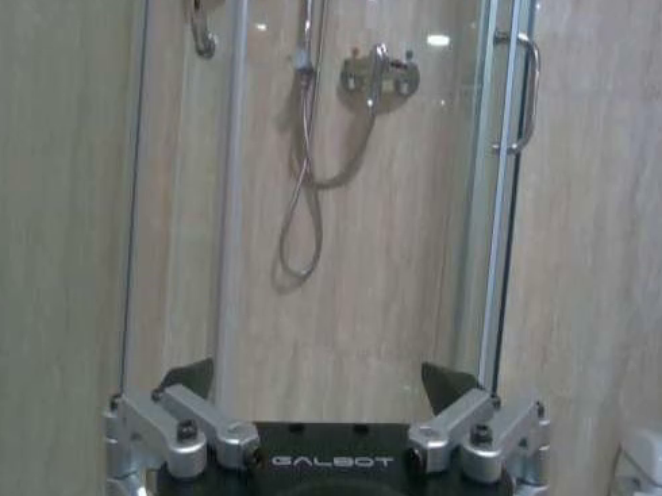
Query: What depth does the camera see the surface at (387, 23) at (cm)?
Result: 124.0 centimeters.
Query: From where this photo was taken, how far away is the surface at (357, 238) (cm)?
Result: 126.0 centimeters.
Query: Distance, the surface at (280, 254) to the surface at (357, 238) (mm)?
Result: 226 millimeters.
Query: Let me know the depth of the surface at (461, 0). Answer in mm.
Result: 1217 millimeters.
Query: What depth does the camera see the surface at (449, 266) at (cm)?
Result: 122.8 centimeters.
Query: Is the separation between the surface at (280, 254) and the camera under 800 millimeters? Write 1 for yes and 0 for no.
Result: 0
